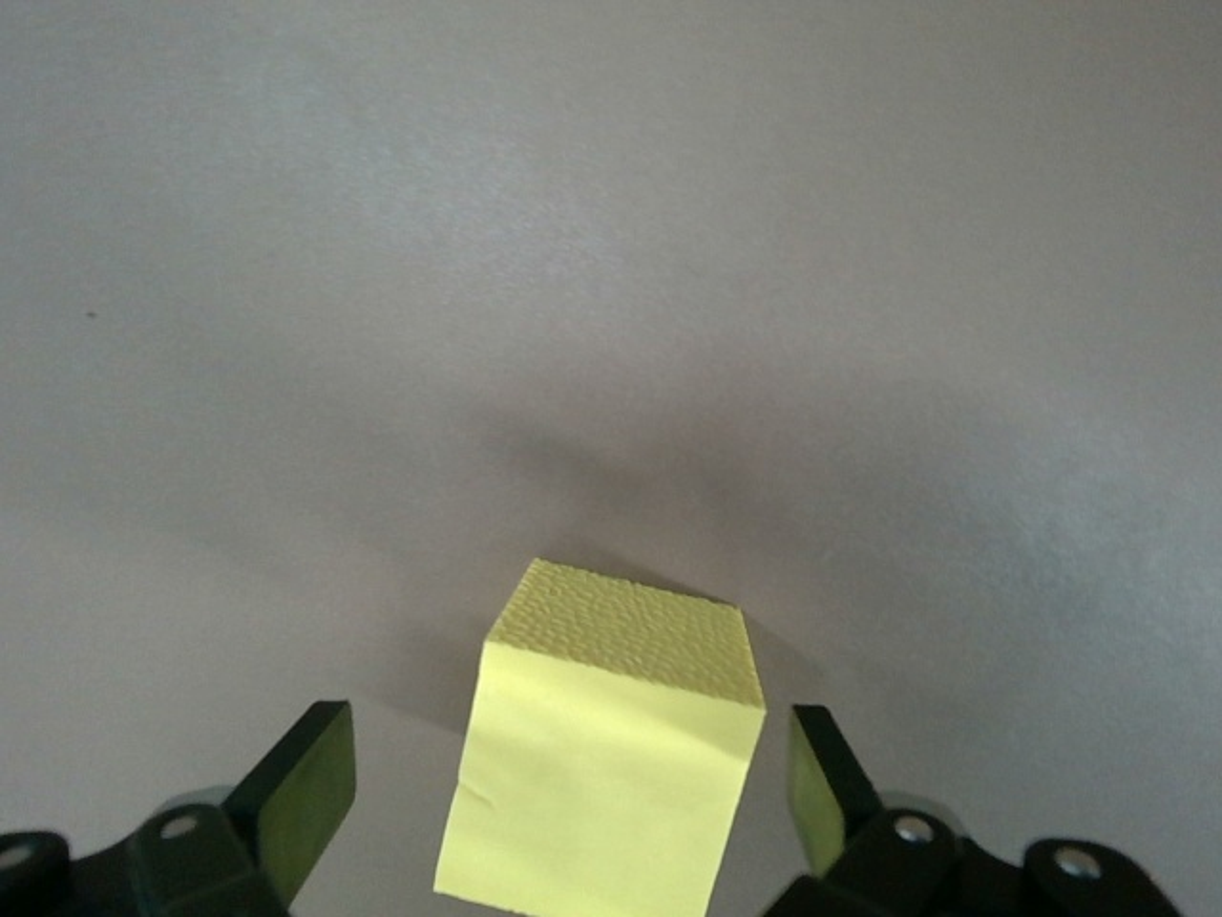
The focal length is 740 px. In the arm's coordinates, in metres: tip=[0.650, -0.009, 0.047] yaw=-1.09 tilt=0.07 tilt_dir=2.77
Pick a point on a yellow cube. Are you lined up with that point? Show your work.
Yellow cube: pixel (602, 763)
Where the gripper would land: (570, 746)
Gap right in the image: about 0.008 m
Gap up in the image: about -0.001 m
Image right, in the arm's axes = (cos(yaw), sin(yaw)) = (cos(-1.09), sin(-1.09)) = (0.462, -0.887)
Image up, in the arm's axes = (-sin(yaw), cos(yaw)) = (0.887, 0.462)
Move = gap right * image right + gap up * image up = 0.008 * (0.462, -0.887) + (-0.001) * (0.887, 0.462) = (0.003, -0.008) m
Target = tip + move = (0.650, -0.009) + (0.003, -0.008) = (0.653, -0.017) m
Distance to move = sqrt(0.003^2 + (-0.008)^2) = 0.009 m
Lined up (within 0.02 m)? 0.009 < 0.02, so yes
